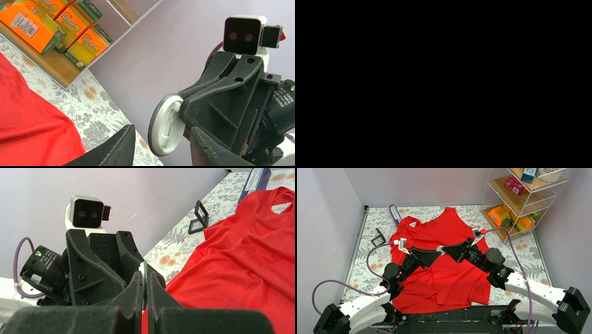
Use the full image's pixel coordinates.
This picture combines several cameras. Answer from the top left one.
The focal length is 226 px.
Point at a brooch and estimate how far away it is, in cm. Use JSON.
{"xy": [167, 123], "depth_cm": 14.8}
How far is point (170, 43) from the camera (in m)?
0.76
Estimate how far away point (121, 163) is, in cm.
11.4
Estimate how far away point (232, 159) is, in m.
0.09
